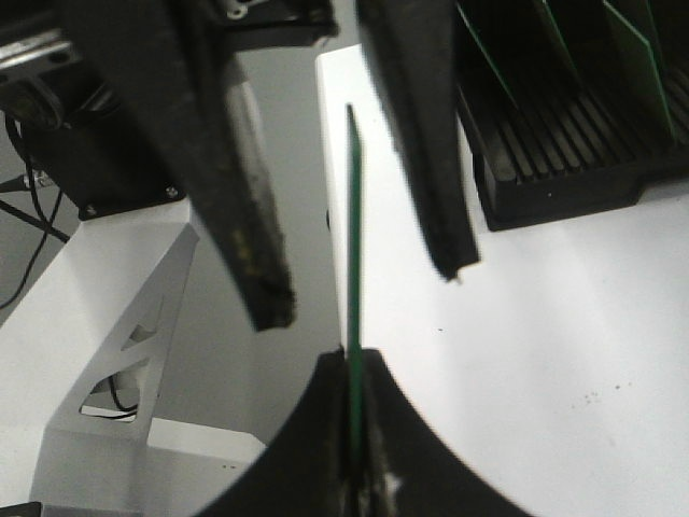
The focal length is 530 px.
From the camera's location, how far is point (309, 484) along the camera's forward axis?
2.67 inches

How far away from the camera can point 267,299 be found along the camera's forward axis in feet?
0.343

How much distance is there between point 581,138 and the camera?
0.346 metres

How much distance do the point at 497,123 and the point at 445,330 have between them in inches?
5.97

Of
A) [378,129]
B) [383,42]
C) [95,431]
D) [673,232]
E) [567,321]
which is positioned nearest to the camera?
[383,42]

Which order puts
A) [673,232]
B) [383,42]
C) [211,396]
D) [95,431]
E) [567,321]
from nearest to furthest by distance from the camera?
[383,42] → [567,321] → [673,232] → [95,431] → [211,396]

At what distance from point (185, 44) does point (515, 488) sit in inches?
9.92

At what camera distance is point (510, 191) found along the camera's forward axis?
334 mm

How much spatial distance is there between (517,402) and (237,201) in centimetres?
23.4

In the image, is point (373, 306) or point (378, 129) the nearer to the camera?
point (373, 306)

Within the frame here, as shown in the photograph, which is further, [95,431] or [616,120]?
[95,431]

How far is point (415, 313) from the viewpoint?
1.082ft

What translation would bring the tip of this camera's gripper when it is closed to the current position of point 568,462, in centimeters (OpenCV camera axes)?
(10.9, 7.4, 14.6)

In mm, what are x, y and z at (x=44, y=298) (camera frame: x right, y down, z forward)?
(-243, 43, 438)

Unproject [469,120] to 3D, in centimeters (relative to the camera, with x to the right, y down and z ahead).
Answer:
(9.2, -9.0, 38.0)

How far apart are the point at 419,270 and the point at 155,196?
222 mm

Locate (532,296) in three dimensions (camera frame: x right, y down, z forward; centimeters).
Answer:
(11.5, 3.0, 32.1)

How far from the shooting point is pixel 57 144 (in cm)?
38.8

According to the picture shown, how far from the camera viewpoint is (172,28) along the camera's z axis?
96 millimetres

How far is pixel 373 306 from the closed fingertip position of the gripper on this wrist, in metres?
0.223

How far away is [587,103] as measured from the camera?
36.4cm

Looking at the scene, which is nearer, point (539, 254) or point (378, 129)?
point (539, 254)

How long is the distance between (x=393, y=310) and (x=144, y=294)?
212 mm

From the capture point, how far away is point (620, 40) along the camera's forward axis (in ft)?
1.079

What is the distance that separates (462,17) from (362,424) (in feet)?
1.262

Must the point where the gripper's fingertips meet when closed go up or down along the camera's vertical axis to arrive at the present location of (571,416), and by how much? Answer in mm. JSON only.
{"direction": "down", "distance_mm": 56}

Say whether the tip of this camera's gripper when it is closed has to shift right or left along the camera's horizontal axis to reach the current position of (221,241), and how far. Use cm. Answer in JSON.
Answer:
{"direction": "left", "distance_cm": 2.7}
